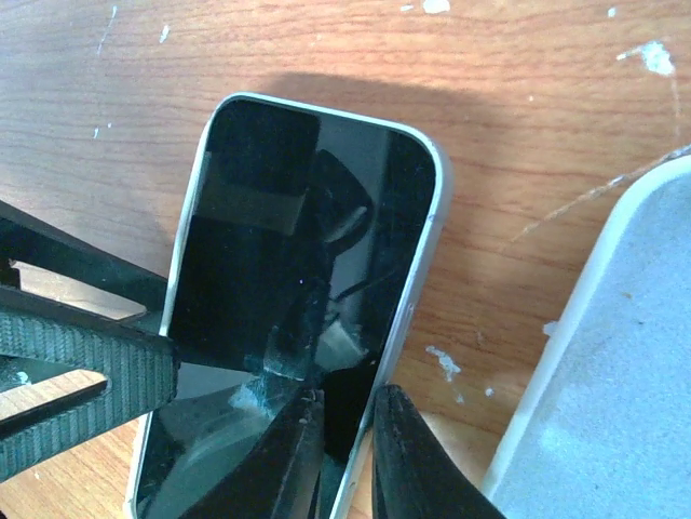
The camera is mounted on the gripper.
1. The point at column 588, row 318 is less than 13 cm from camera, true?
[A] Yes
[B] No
[A] Yes
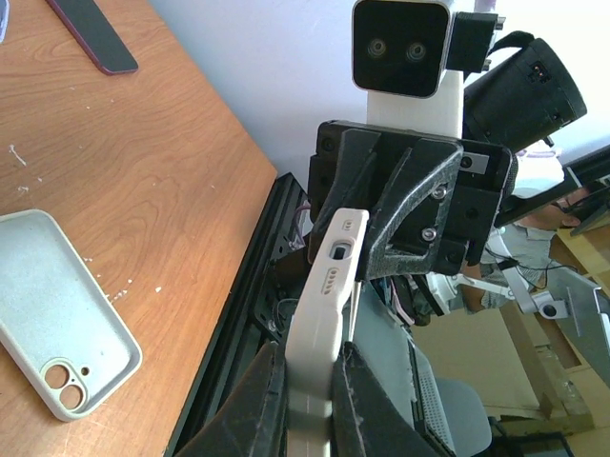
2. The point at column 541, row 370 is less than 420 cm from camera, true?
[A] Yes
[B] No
[A] Yes
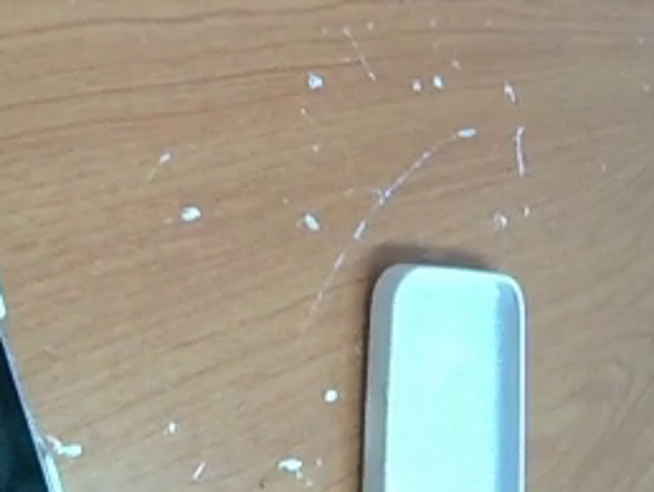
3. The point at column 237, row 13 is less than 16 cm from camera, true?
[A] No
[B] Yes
[A] No
